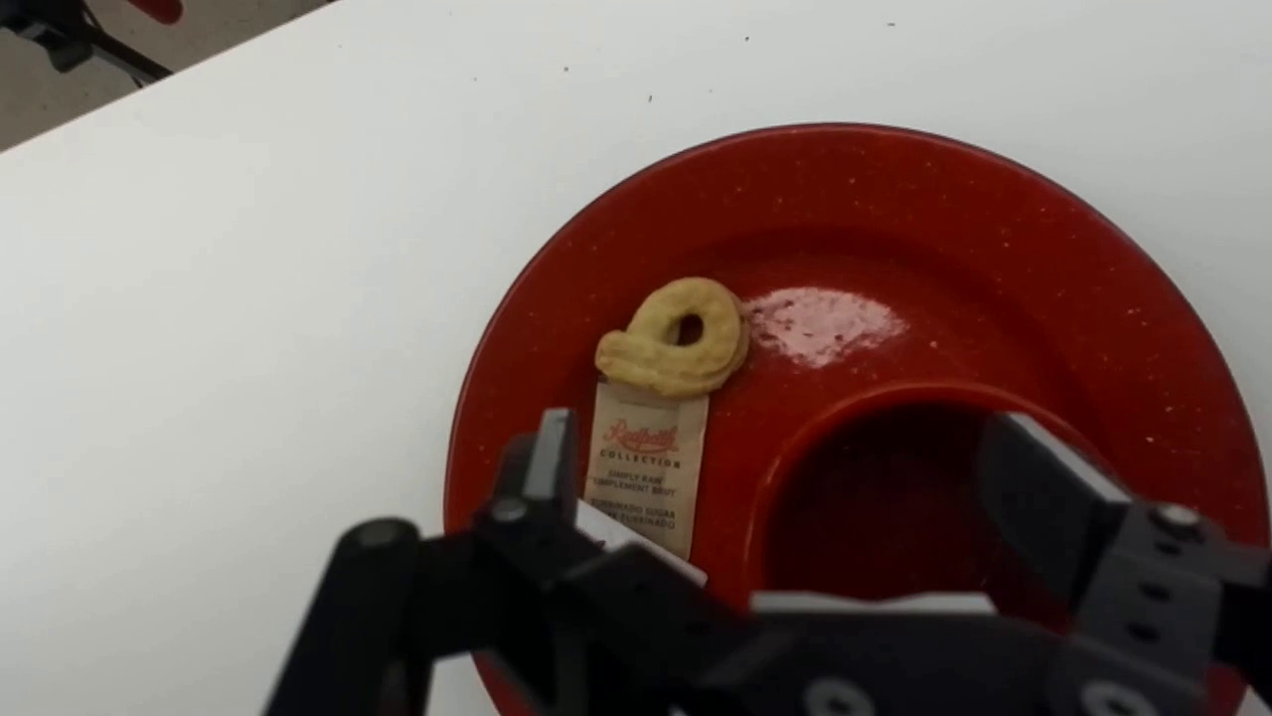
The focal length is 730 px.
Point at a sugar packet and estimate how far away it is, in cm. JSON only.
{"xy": [647, 457], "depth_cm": 26.7}
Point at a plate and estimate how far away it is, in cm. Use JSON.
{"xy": [846, 189], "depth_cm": 24.9}
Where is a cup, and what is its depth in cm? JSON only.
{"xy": [883, 477], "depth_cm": 25.6}
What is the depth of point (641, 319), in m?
0.258
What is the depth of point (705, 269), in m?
0.264
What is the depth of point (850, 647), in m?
0.089
